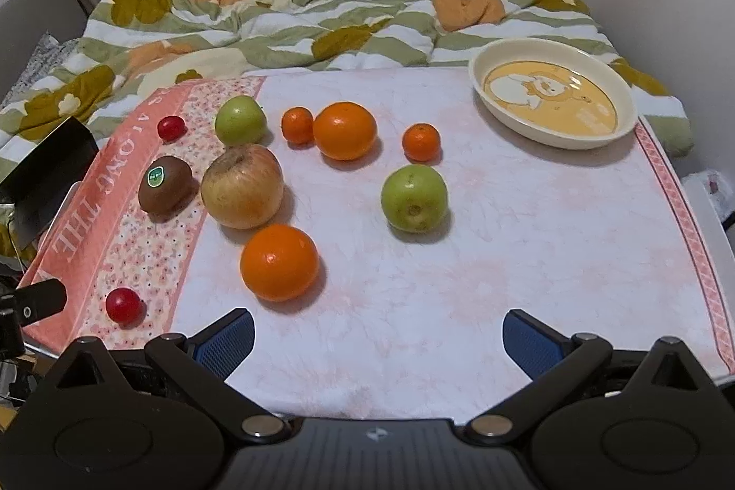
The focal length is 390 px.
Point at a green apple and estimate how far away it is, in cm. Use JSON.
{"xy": [413, 198], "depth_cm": 29.0}
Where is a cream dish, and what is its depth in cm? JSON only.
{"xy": [627, 118], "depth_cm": 36.0}
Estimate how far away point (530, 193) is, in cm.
33.6
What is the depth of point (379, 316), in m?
0.28
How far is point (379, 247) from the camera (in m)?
0.31
